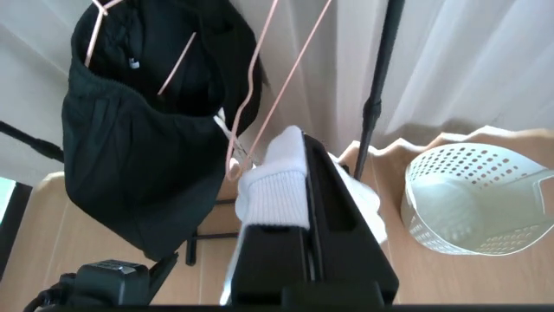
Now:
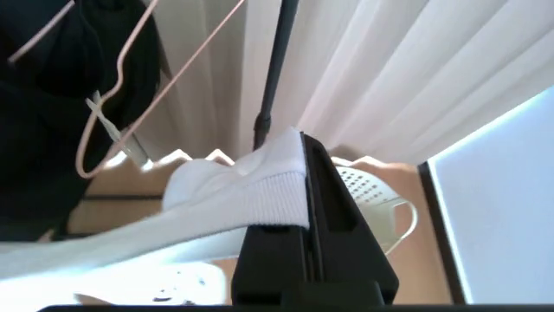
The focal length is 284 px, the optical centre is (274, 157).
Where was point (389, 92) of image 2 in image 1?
[515, 45]
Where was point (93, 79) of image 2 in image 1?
[217, 96]
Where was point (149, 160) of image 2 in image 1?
[253, 165]
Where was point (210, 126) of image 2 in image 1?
[307, 122]
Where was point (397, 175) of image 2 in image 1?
[536, 143]
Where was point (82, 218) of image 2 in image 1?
[209, 221]
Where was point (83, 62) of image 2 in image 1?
[207, 83]
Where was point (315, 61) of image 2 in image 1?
[414, 32]
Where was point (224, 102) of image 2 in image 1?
[319, 97]
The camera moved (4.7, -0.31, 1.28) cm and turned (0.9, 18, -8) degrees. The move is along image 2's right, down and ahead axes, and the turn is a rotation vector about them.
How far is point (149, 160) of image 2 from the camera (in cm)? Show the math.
In image 1: (253, 165)
Lens distortion: small
Without the rotation = (253, 165) rotated by (-0.9, -18, 8) degrees = (157, 160)
Shift in x = 157 - 149 = 8 px, too small to triangulate
Depth by eye ≈ 132.2 cm
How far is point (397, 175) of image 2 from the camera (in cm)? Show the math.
In image 1: (536, 143)
Lens distortion: small
Without the rotation = (536, 143) rotated by (-0.9, -18, 8) degrees = (404, 174)
Shift in x = 404 - 397 = 7 px, too small to triangulate
Depth by eye ≈ 156.4 cm
